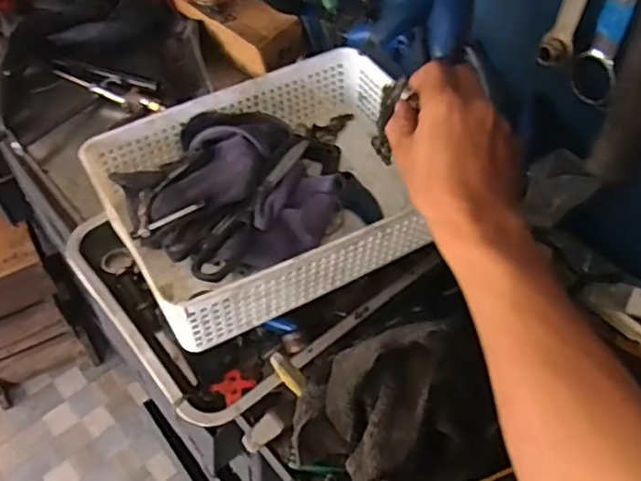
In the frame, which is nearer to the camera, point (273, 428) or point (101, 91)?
point (273, 428)

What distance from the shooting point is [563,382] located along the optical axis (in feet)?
1.069

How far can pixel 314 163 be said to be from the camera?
0.709 metres

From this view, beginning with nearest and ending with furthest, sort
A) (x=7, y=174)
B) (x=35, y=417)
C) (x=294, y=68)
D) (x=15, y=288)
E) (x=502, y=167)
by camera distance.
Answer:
(x=502, y=167), (x=294, y=68), (x=7, y=174), (x=15, y=288), (x=35, y=417)

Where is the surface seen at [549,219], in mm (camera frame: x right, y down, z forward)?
(250, -23, 680)

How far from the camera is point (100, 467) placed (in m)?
1.434

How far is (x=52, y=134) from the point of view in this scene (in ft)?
2.950

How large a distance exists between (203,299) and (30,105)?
61.2cm

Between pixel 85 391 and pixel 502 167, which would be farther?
pixel 85 391

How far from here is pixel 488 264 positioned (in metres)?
0.385

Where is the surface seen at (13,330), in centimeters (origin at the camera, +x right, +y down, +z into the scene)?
(-68.3, 20.0, 138.8)

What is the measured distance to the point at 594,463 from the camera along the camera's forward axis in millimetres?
299

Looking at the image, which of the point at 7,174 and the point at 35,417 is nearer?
the point at 7,174

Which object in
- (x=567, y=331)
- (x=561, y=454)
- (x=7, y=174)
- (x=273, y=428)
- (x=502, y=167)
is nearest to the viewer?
(x=561, y=454)

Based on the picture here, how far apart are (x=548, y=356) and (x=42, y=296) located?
1266mm

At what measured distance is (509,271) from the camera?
1.231 ft

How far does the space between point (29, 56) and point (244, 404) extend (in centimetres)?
66.5

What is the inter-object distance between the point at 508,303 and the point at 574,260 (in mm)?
382

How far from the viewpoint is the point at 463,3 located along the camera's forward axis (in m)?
0.522

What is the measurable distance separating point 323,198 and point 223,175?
0.099 metres

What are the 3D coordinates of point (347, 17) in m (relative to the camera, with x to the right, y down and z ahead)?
(0.035, -0.290, 0.809)

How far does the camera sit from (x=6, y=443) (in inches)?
57.36

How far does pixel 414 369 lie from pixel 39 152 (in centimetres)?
63.7
